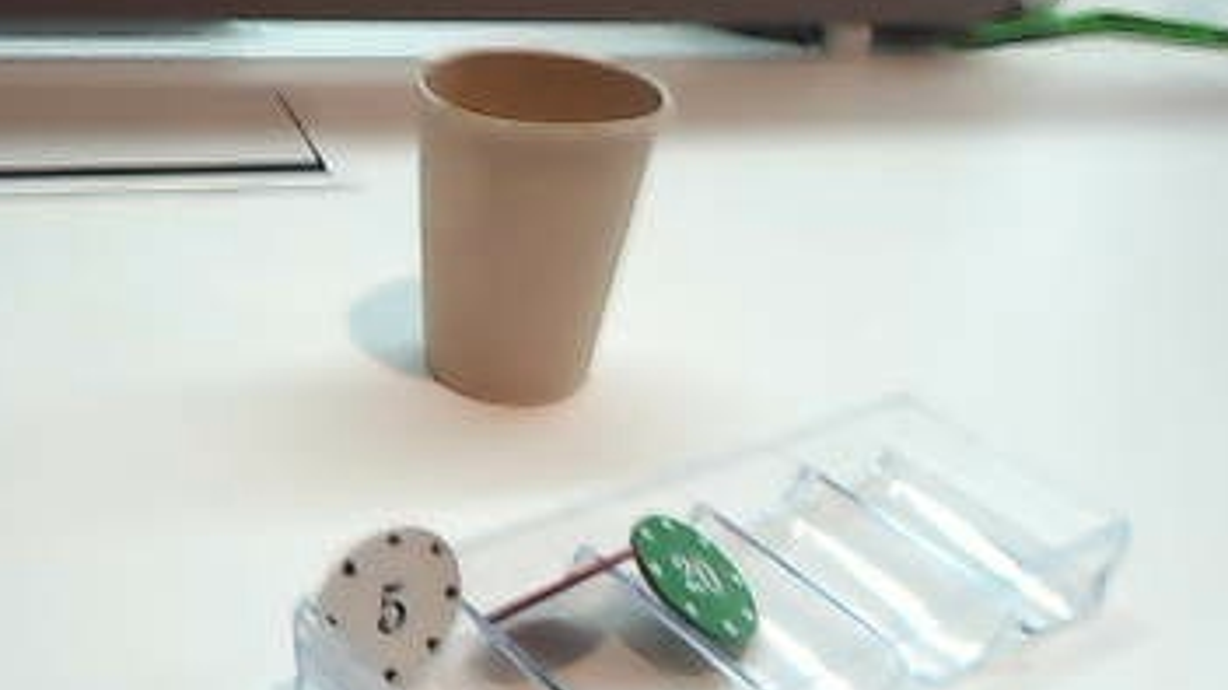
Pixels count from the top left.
est. length of the tan paper cup at column 533, row 222 ... 0.109 m.
the tan paper cup at column 533, row 222 span across ... 0.060 m.
camera range to the green chip at column 697, row 579 ... 0.379 m.
